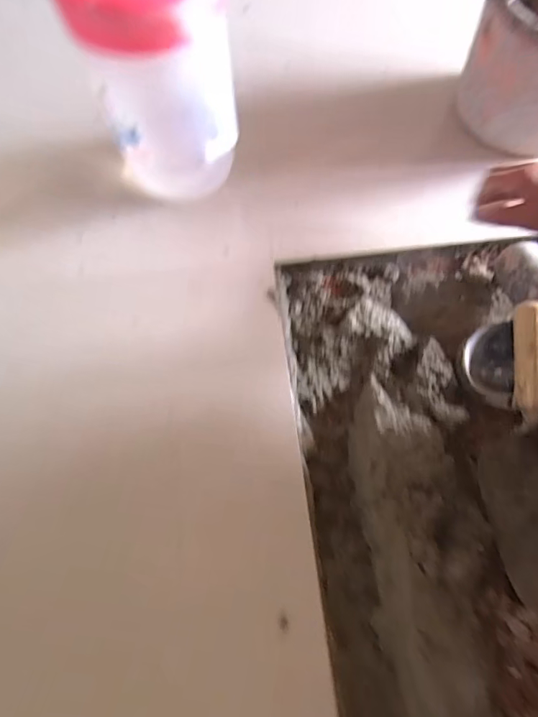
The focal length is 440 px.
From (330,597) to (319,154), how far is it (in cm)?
54.4

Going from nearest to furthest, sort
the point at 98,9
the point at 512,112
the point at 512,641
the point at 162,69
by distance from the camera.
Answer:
the point at 98,9
the point at 162,69
the point at 512,641
the point at 512,112

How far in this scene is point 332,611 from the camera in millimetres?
442

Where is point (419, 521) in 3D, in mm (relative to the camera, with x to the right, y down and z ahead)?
(149, 159, 437)

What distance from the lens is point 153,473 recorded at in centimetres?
52.0

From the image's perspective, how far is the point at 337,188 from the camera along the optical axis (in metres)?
0.582

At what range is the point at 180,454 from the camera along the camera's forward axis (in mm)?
528

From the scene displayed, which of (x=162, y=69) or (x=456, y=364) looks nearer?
(x=162, y=69)

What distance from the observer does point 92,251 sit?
548 millimetres

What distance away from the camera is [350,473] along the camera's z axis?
0.485m

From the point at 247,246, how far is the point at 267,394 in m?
0.191

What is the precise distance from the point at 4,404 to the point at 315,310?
381 mm

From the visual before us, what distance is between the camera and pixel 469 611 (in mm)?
421

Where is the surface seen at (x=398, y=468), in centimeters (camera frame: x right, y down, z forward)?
(13.2, 11.0, 44.7)

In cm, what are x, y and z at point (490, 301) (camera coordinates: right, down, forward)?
(28.8, -7.4, 54.8)

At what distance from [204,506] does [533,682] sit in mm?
365

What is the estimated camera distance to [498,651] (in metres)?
0.440

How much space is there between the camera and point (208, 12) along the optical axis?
0.349m

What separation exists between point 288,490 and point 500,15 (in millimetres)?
592

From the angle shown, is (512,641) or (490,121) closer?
(512,641)

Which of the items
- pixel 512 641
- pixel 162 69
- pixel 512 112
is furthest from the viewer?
pixel 512 112

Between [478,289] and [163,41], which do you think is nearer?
[163,41]

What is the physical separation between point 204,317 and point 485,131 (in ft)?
1.534
